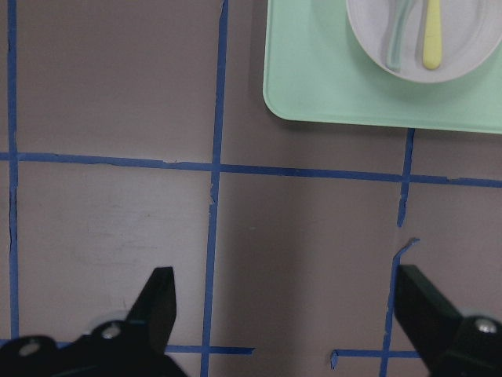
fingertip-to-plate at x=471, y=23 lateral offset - Right 23.9 centimetres.
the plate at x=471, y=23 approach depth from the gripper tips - 32.7 centimetres.
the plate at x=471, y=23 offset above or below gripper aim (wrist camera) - Up 17.3 centimetres.
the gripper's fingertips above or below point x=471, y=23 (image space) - Below.
